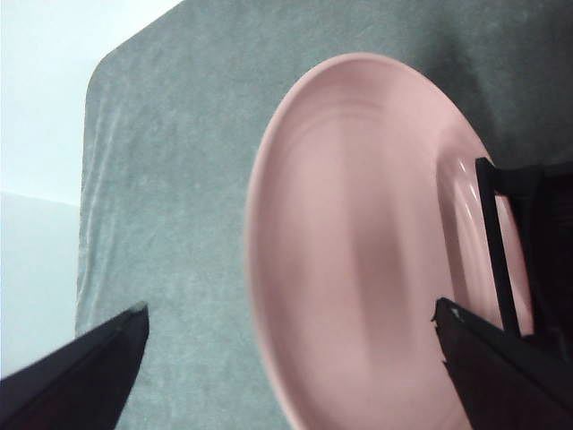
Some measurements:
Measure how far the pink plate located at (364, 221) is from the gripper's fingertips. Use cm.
9.6 cm
